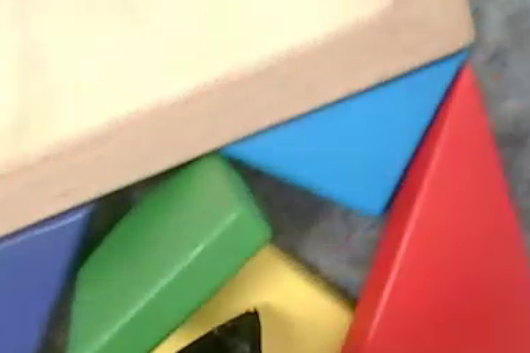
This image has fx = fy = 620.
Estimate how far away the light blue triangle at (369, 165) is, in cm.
12.3
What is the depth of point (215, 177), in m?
0.104
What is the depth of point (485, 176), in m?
0.118
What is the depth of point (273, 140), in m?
0.115
